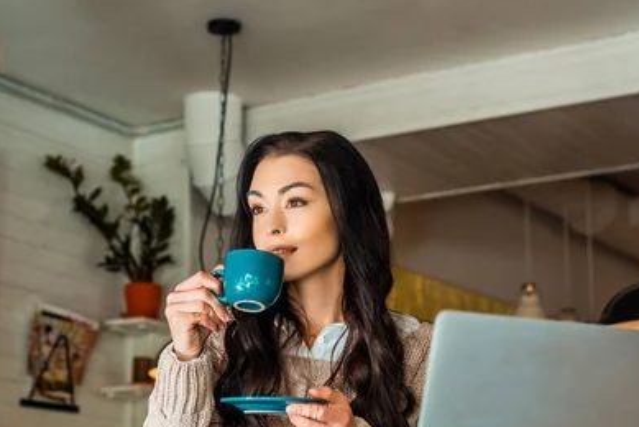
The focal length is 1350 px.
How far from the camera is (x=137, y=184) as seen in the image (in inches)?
209

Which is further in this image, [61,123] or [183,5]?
[61,123]

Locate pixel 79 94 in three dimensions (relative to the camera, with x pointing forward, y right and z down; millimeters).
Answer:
(4975, -886, -440)

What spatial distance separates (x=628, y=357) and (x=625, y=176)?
4.57 meters

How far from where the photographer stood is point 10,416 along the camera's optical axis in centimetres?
462

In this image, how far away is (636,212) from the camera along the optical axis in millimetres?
5897

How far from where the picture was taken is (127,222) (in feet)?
17.4

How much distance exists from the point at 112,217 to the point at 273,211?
3331 mm

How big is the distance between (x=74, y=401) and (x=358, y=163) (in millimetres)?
3070

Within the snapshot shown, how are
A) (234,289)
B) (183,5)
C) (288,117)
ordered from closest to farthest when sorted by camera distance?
(234,289) < (183,5) < (288,117)

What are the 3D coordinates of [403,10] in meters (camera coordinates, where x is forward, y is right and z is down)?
(4.16, 0.26, -0.62)

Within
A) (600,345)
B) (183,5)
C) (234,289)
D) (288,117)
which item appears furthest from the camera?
(288,117)

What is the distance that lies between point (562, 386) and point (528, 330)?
0.25 feet

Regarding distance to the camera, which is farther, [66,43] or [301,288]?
[66,43]

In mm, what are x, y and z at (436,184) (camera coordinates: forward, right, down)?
(5183, 446, -110)

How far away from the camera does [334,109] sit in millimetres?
4939

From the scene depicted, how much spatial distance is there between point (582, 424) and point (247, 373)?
0.78 metres

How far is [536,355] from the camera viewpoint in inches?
49.5

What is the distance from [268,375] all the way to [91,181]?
3.33 metres

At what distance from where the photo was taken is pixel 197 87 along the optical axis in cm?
489

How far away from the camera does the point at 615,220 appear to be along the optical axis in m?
5.92

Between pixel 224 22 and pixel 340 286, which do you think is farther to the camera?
pixel 224 22

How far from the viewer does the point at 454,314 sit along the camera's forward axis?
1215 mm
